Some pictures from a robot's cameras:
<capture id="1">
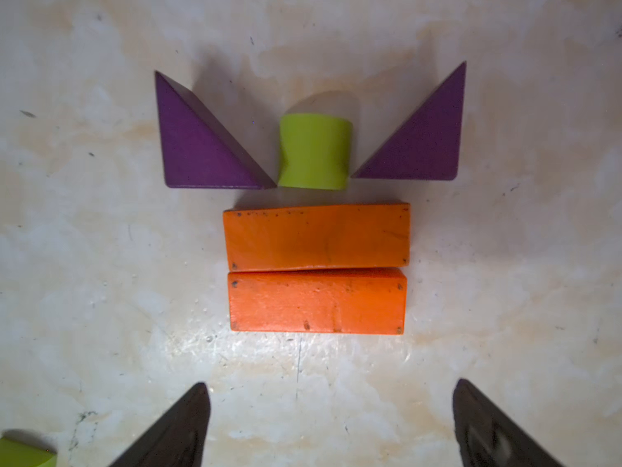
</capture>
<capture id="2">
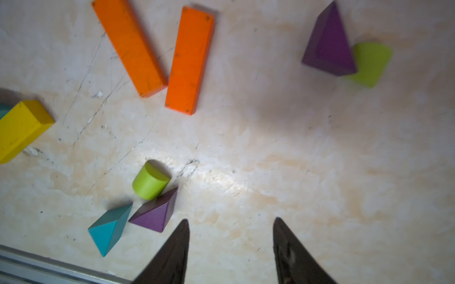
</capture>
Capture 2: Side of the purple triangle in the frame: right.
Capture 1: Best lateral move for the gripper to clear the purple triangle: left.
